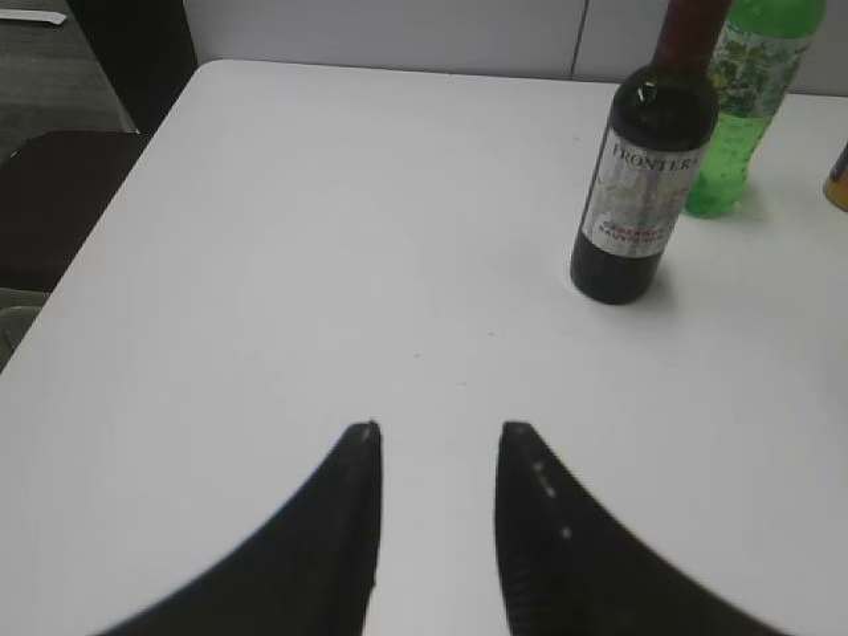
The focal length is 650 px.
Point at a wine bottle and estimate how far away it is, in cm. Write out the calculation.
Position in the image: (664, 111)
Edges: (605, 134), (699, 160)
Size in the image = sqrt((699 - 605)^2 + (160 - 134)^2) = 98 px
Actual size ≈ 5.4 cm
Depth = focal length * actual size / size in the image = 650 * 5.4 / 98 = 35.8 cm
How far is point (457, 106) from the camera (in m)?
0.645
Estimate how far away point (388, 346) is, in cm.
43.2
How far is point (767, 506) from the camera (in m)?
0.357
